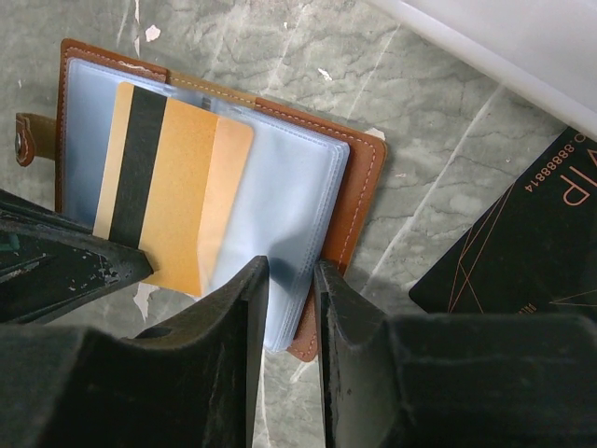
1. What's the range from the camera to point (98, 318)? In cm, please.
I'd say 23.1 cm.
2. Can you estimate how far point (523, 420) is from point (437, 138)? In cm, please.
That's roughly 11.0 cm.
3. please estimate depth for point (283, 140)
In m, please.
Roughly 0.136 m.
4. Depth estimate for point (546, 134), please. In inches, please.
4.4 in or so.
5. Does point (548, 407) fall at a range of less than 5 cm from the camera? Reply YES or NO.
YES
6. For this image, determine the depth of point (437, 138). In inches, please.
Depth: 4.9 in.
